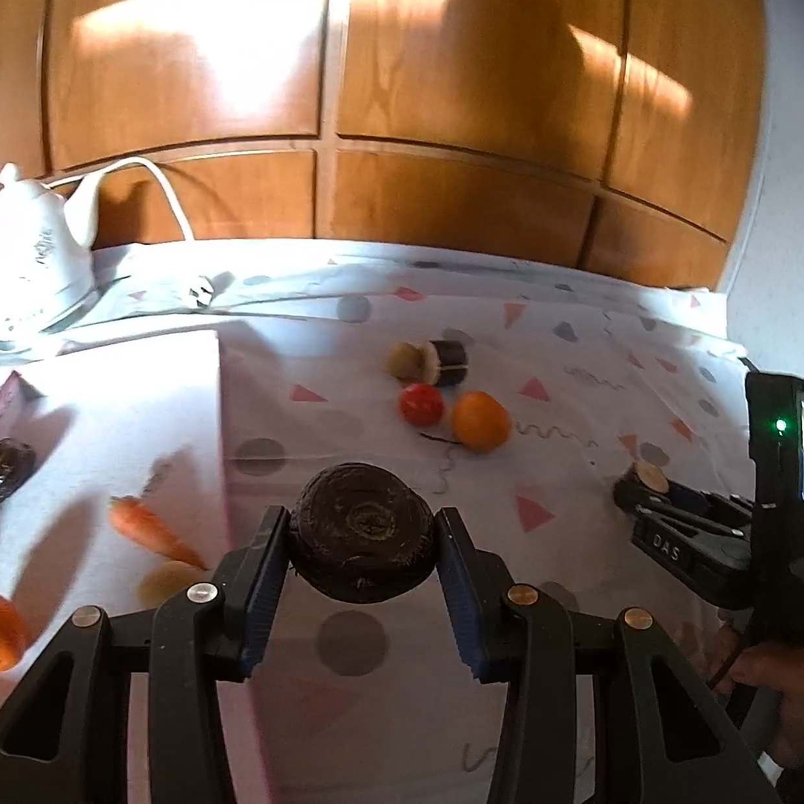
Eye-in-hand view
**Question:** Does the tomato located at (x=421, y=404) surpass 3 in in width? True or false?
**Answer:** false

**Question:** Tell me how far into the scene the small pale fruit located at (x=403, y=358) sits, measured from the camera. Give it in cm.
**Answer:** 30.1 cm

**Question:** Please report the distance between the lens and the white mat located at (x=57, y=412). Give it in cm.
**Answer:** 24.0 cm

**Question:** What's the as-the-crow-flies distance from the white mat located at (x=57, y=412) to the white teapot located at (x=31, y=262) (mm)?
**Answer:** 182 mm

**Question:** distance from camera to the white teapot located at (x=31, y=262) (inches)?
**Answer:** 10.9 in

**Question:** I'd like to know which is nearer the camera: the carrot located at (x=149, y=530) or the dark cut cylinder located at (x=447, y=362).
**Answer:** the carrot

